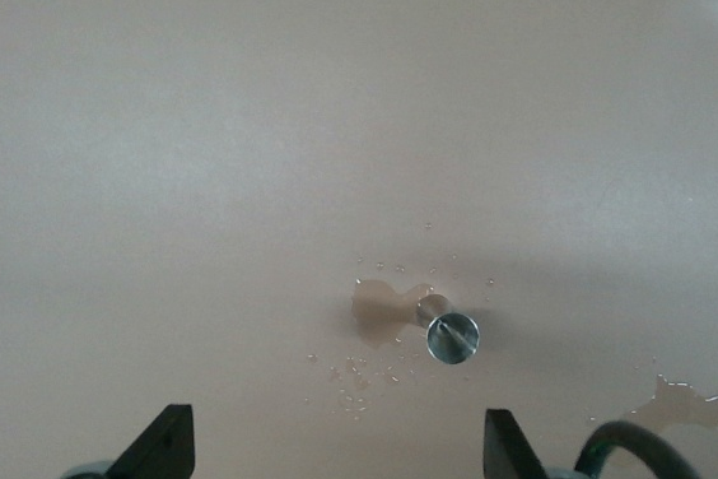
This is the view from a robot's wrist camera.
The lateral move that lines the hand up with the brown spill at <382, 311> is 2.3cm right.
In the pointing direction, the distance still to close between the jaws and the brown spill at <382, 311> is 39.2cm.
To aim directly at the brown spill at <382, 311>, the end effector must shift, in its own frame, down.
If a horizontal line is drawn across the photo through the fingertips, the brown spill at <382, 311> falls above it.
